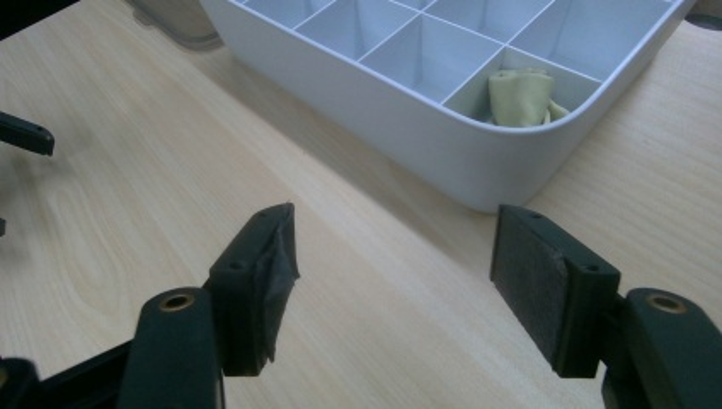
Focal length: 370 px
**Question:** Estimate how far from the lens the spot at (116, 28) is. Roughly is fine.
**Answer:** approx. 0.40 metres

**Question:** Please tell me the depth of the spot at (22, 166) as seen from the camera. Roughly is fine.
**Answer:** approx. 0.30 metres

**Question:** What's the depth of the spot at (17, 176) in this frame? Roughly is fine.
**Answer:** approx. 0.30 metres

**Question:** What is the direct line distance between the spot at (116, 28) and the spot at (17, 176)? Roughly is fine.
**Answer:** approx. 0.20 metres

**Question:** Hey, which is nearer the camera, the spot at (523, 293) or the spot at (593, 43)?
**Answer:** the spot at (523, 293)

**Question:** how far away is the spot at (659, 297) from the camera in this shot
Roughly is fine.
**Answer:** approx. 0.06 metres

